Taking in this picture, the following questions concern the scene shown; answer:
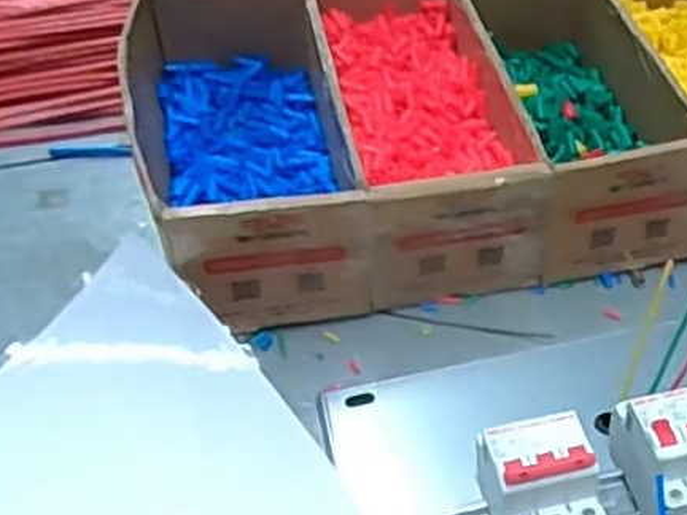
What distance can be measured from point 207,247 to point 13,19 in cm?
46.0

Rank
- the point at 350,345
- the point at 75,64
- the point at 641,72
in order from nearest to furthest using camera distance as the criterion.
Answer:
the point at 350,345 < the point at 641,72 < the point at 75,64

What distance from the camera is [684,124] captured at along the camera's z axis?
673 mm

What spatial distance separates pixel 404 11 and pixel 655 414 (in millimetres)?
493

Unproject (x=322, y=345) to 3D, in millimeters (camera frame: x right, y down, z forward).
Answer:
(-14, 64, 670)

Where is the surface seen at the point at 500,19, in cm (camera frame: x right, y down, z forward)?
(15.1, -22.7, 87.8)

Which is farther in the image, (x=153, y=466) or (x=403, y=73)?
(x=403, y=73)

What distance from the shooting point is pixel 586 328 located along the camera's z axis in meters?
0.66

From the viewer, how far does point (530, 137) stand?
2.138ft

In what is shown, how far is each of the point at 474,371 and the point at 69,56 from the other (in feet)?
1.76

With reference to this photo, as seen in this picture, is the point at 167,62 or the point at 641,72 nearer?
the point at 641,72

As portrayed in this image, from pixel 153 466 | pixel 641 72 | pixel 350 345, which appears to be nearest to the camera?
pixel 153 466

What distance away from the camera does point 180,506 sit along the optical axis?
57.0 centimetres

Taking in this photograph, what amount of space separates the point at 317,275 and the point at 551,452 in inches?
9.22

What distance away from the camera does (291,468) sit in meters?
0.57

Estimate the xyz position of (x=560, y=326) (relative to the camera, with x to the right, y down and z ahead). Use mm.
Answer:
(161, 51, 665)

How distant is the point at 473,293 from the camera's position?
689mm

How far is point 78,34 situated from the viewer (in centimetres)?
95.7

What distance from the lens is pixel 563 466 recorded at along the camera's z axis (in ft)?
1.52

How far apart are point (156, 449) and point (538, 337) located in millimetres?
272

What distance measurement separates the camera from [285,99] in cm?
85.0

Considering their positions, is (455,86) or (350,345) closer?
(350,345)
